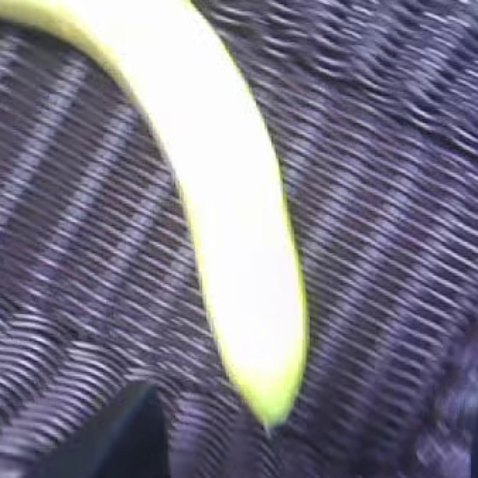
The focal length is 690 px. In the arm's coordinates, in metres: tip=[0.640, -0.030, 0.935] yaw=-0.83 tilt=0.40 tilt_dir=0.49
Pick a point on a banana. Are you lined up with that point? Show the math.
Banana: pixel (142, 30)
Going straight down, the gripper lands at: (278, 339)
Error right in the picture ≈ -0.047 m
Error up in the picture ≈ 0.111 m
Picture right, in the arm's axes = (cos(yaw), sin(yaw)) = (cos(-0.83), sin(-0.83)) = (0.675, -0.738)
Picture up, in the arm's axes = (-sin(yaw), cos(yaw)) = (0.738, 0.675)
Move = error right × picture right + error up × picture up = -0.047 × (0.675, -0.738) + 0.111 × (0.738, 0.675) = (0.050, 0.110) m
Target = tip + move = (0.640, -0.030) + (0.050, 0.110) = (0.690, 0.080) m
Distance to move = √(0.050² + 0.110²) = 0.121 m
Lined up (within 0.02 m)? 0.121 ≥ 0.02, so no
